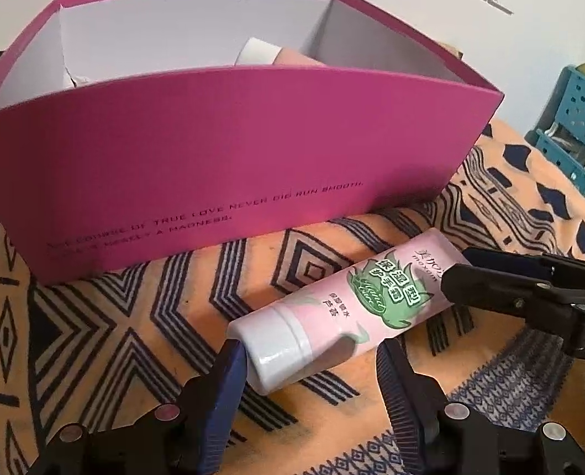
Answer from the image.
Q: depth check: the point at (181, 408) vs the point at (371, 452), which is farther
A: The point at (371, 452)
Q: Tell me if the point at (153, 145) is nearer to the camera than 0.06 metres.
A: No
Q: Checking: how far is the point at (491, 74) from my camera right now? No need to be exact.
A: About 0.55 metres
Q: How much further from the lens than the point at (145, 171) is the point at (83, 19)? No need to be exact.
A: About 0.09 metres
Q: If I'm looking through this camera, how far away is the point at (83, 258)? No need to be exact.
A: About 0.15 metres
